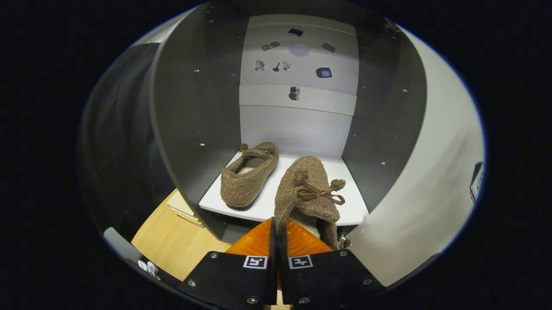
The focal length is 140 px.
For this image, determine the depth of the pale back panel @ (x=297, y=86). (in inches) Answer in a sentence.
That's 13.2 in.

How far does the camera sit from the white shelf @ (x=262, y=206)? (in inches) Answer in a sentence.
I'd estimate 9.7 in.

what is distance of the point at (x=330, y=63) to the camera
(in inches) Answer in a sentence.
I'd say 11.0 in.

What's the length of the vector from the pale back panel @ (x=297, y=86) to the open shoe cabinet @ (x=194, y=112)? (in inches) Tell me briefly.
10.8 in

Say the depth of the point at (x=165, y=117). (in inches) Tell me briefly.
5.5 in, roughly.

